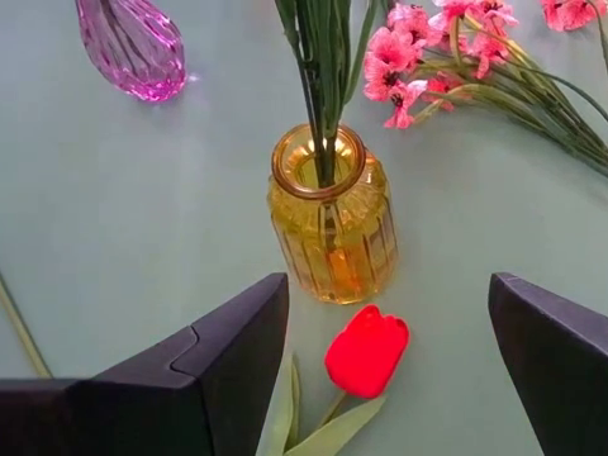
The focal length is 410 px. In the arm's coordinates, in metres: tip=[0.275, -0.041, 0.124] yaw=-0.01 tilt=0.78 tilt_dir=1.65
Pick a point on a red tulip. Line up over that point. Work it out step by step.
Red tulip: pixel (365, 351)
Going straight down, the gripper lands at: (399, 350)
Offset right in the picture ~ -0.018 m
Offset up in the picture ~ 0.000 m
Picture right, in the arm's axes = (cos(yaw), sin(yaw)) = (cos(-0.01), sin(-0.01)) = (1.000, -0.010)
Picture up, in the arm's axes = (-sin(yaw), cos(yaw)) = (0.010, 1.000)
Move = offset right * picture right + offset up * picture up = -0.018 * (1.000, -0.010) + 0.000 * (0.010, 1.000) = (-0.018, 0.000) m
Goal = tip + move = (0.275, -0.041) + (-0.018, 0.000) = (0.257, -0.041) m
Length of the move = sqrt((-0.018)**2 + 0.000**2) = 0.018 m
Already lined up (within 0.02 m)? 0.018 < 0.02, so yes
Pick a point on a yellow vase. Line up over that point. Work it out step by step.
Yellow vase: pixel (333, 228)
Going straight down, the gripper lands at: (399, 350)
Offset right in the picture ~ -0.025 m
Offset up in the picture ~ 0.043 m
Picture right, in the arm's axes = (cos(yaw), sin(yaw)) = (cos(-0.01), sin(-0.01)) = (1.000, -0.010)
Picture up, in the arm's axes = (-sin(yaw), cos(yaw)) = (0.010, 1.000)
Move = offset right * picture right + offset up * picture up = -0.025 * (1.000, -0.010) + 0.043 * (0.010, 1.000) = (-0.025, 0.043) m
Goal = tip + move = (0.275, -0.041) + (-0.025, 0.043) = (0.250, 0.002) m
Length of the move = sqrt((-0.025)**2 + 0.043**2) = 0.050 m
Already lined up (within 0.02 m)? 0.050 >= 0.02, so no
